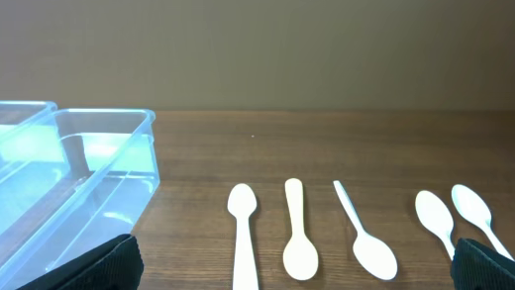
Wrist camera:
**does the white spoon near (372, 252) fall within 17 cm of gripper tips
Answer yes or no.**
no

